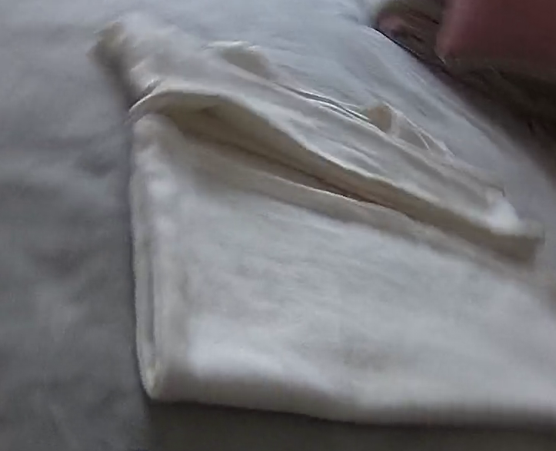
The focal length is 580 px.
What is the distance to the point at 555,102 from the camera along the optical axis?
3.478 feet

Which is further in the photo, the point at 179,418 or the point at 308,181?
the point at 308,181

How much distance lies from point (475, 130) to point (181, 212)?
0.578m

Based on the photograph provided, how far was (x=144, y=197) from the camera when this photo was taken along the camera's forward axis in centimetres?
23.7

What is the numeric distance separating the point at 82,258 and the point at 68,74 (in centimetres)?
15.1

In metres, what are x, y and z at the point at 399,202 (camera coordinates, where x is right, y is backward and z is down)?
(0.078, -0.367, -0.016)

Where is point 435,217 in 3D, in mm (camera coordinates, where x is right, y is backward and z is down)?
(107, -382, -7)

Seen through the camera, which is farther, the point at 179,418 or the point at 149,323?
the point at 149,323

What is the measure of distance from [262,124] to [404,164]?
0.510ft

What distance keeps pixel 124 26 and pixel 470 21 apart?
657 millimetres

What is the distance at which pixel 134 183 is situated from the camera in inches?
9.76

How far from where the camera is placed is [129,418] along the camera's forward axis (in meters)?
0.155

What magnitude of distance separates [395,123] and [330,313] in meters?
0.308

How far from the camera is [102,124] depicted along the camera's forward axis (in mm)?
275

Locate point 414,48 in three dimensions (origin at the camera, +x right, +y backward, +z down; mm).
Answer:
(239, -974, -322)

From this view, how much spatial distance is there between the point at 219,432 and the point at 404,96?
560mm

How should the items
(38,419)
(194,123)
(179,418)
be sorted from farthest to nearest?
(194,123), (179,418), (38,419)

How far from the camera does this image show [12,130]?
0.764 ft

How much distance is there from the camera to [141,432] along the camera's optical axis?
0.502 ft

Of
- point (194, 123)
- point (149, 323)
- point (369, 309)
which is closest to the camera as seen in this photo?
point (149, 323)

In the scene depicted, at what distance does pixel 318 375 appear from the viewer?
0.203 metres

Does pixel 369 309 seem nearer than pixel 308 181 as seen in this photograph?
Yes

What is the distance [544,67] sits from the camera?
84.4 centimetres
